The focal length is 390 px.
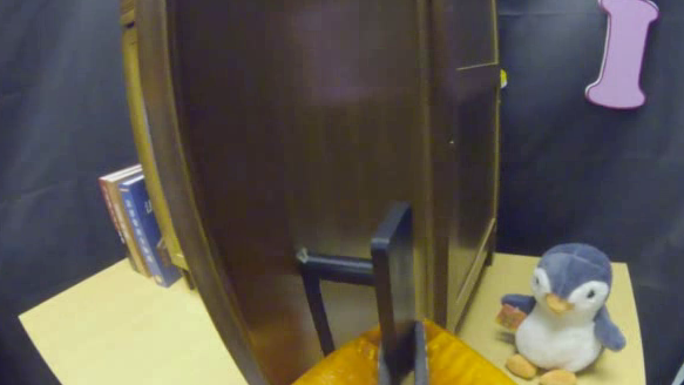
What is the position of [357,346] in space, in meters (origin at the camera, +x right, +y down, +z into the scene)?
(0.004, 0.063, 0.125)

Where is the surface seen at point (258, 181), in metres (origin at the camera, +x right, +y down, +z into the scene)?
(-0.033, -0.005, 0.145)

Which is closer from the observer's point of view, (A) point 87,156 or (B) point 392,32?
(B) point 392,32

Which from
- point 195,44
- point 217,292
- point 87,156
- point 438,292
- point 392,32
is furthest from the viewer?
point 87,156

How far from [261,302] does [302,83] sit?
0.355ft

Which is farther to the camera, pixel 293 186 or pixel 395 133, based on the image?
pixel 395 133

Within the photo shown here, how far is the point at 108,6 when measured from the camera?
0.904 meters

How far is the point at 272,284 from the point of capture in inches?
6.09

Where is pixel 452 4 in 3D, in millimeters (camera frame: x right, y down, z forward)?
(96, -199, 295)

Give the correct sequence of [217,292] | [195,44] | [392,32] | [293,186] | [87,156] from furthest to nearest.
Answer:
1. [87,156]
2. [392,32]
3. [293,186]
4. [217,292]
5. [195,44]

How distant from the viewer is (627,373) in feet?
1.155

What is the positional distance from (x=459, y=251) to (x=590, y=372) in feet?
0.986

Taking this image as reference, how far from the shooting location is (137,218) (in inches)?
27.63

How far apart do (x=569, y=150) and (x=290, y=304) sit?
780 millimetres

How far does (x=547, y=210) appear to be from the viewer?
2.602 feet

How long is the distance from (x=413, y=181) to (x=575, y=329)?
1.015ft

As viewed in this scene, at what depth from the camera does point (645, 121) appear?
601 mm

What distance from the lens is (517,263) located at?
69.7cm

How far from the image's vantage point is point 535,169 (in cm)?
77.0

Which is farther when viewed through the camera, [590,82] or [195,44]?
[590,82]

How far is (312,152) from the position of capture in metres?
0.175

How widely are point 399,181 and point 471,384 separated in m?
0.194

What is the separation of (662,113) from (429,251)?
0.689 meters
